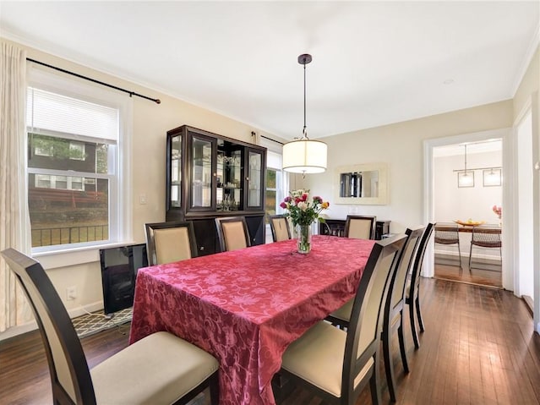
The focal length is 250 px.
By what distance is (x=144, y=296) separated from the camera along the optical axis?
57.1 inches

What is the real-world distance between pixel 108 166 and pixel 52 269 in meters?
1.16

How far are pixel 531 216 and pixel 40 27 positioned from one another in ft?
17.1

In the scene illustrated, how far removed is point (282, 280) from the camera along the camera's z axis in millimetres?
1398

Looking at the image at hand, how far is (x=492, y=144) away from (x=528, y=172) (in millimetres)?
2923

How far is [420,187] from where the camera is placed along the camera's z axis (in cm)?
401

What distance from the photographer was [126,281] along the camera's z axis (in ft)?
8.59

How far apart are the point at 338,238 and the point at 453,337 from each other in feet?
4.37

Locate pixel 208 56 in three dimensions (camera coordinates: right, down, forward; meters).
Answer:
(-0.60, -1.43, 2.40)

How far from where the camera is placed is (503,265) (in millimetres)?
3360

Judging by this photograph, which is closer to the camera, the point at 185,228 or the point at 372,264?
the point at 372,264

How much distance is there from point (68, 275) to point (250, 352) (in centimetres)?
246

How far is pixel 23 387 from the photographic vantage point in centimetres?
155

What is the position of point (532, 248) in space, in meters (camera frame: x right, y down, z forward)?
(2.70, 0.47, 2.53)

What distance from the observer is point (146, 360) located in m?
1.06

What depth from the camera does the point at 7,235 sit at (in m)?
2.01

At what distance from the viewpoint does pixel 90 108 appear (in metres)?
2.59

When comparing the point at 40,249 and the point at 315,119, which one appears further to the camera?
the point at 315,119

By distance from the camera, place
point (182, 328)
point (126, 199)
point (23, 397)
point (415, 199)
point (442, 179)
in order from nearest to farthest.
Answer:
point (182, 328) < point (23, 397) < point (126, 199) < point (415, 199) < point (442, 179)

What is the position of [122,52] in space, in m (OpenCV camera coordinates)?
(-1.41, -1.43, 2.35)

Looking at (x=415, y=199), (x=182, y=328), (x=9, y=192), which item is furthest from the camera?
(x=415, y=199)

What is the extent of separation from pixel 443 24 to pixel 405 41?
10.9 inches

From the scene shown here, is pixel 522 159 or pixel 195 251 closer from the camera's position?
pixel 195 251
